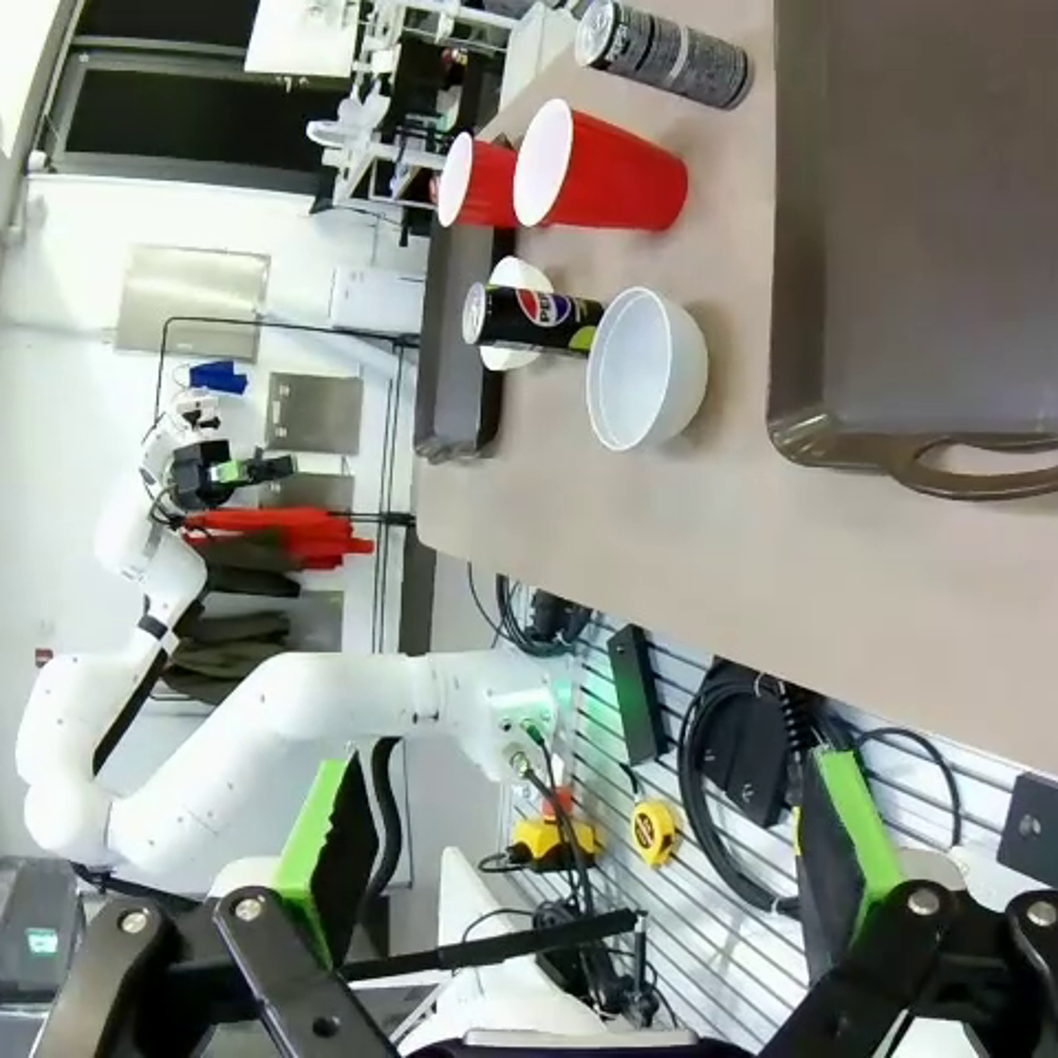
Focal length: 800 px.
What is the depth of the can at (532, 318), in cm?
65.5
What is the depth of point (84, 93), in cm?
301.5
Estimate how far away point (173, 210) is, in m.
3.377
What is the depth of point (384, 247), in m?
3.913
